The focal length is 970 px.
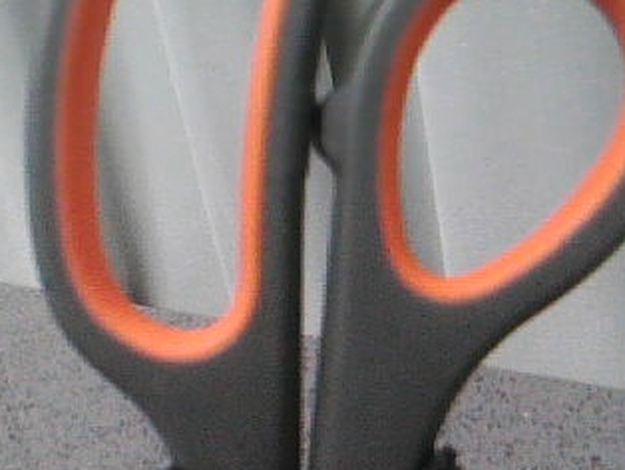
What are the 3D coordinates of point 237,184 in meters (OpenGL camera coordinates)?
(-0.033, 0.023, -0.435)

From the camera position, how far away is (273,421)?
0.11 metres

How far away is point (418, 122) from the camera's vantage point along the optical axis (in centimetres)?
38.1

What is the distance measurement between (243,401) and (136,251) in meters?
0.44

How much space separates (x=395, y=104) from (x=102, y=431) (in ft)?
1.04

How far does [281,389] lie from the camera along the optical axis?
0.11 m

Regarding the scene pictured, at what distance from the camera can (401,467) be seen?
116mm

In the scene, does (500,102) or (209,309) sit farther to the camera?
(209,309)

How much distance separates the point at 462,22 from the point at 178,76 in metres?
0.13

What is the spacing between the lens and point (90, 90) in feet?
0.40

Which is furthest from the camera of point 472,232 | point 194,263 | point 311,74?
point 194,263

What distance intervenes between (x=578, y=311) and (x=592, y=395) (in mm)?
33

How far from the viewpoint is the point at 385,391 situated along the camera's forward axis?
12.0cm

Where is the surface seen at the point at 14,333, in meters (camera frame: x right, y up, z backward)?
(-0.153, -0.051, -0.498)

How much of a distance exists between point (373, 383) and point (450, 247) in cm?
28.0

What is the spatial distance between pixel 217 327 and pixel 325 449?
0.02 meters

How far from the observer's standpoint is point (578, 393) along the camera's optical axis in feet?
1.25

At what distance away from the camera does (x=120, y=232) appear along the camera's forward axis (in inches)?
21.22

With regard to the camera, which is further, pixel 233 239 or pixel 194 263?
pixel 194 263

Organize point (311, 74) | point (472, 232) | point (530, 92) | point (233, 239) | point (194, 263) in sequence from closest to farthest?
point (311, 74) → point (530, 92) → point (472, 232) → point (233, 239) → point (194, 263)

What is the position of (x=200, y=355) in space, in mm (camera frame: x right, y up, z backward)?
(-13, -14, -111)

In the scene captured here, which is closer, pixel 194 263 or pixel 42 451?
pixel 42 451

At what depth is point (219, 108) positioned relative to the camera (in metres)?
0.42
